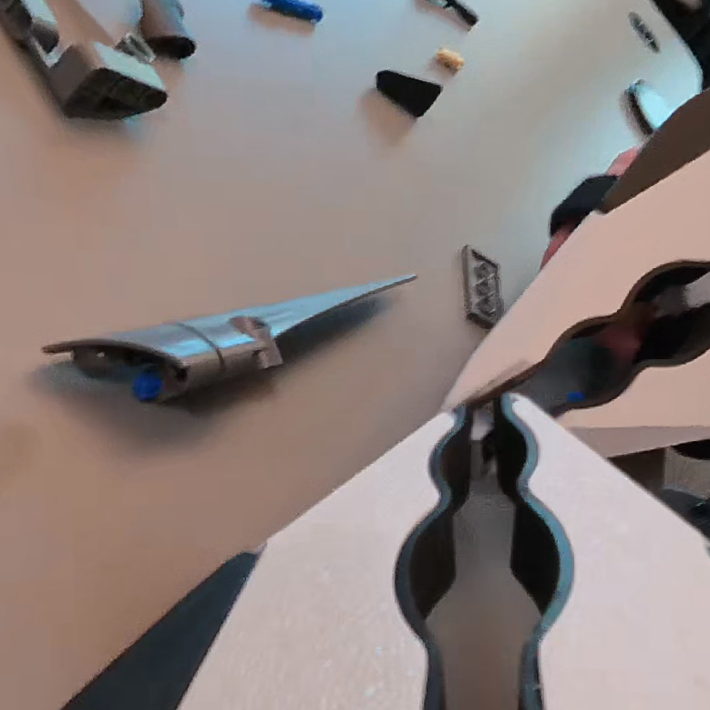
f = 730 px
Depth to point (673, 490), please. (Unit: inches) Tell me briefly.
Point (673, 490) lies at roughly 10.6 inches from the camera.

I'd like the distance from the camera to point (103, 268). (Unit: inches) Use a full sentence.
As far as I can tell, point (103, 268) is 7.1 inches from the camera.

What distance is point (380, 680) from the camera at? (Unit: inches) Tell me briefly.
Measured from the camera, point (380, 680) is 2.8 inches away.

Kindly provide the distance between point (562, 693) and the grey wing panel seen at (227, 344). (Unit: inches) Use a full sentence.
Measured point to point, point (562, 693) and the grey wing panel seen at (227, 344) are 4.2 inches apart.

please estimate depth for the grey wing panel seen at (227, 344)
(Unit: inches) Use a full sentence.
In camera coordinates, the grey wing panel seen at (227, 344) has a depth of 6.2 inches.

Which has the larger depth value, point (670, 395) or point (388, 306)? Use a full sentence.
From the camera's viewpoint, the farther of point (670, 395) and point (388, 306) is point (388, 306).

What's the camera's distance to point (231, 428)? (Unit: inches) Use a full sentence.
From where the picture was taken, point (231, 428) is about 6.9 inches away.

